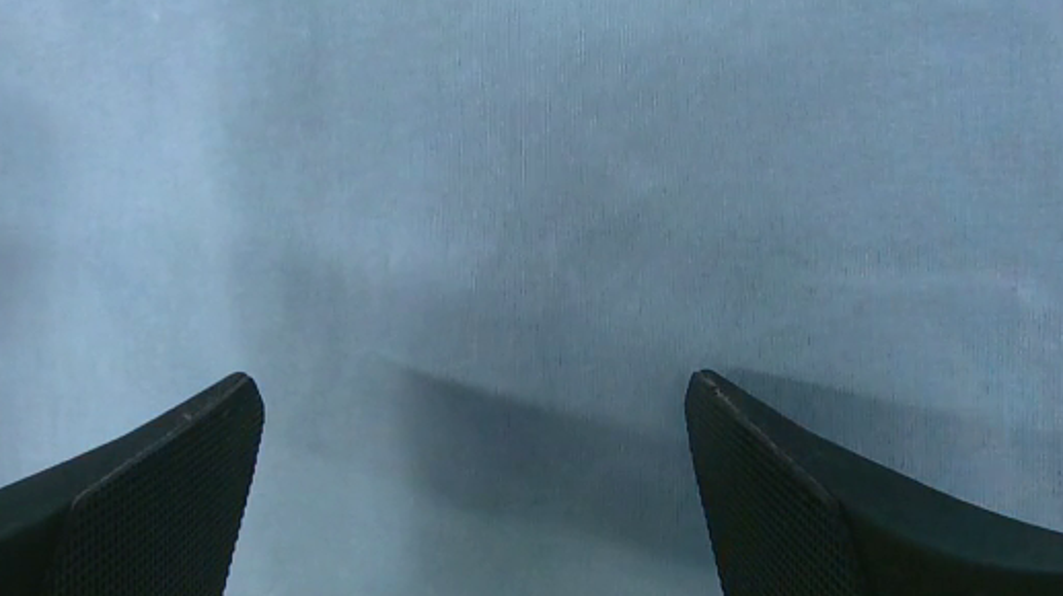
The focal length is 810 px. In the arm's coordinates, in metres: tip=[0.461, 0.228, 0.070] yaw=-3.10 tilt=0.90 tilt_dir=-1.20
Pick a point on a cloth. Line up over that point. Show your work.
Cloth: pixel (465, 114)
Going straight down, the gripper lands at: (506, 375)
Error right in the picture ≈ -0.006 m
Error up in the picture ≈ 0.053 m
Picture right, in the arm's axes = (cos(yaw), sin(yaw)) = (cos(-3.10), sin(-3.10)) = (-0.999, -0.042)
Picture up, in the arm's axes = (-sin(yaw), cos(yaw)) = (0.042, -0.999)
Move = error right · picture right + error up · picture up = -0.006 · (-0.999, -0.042) + 0.053 · (0.042, -0.999) = (0.008, -0.053) m
New position = tip + move = (0.461, 0.228) + (0.008, -0.053) = (0.469, 0.175) m
Distance to move = √(0.008² + (-0.053)²) = 0.054 m
Lined up before moving (within 0.02 m)? 0.054 ≥ 0.02, so no
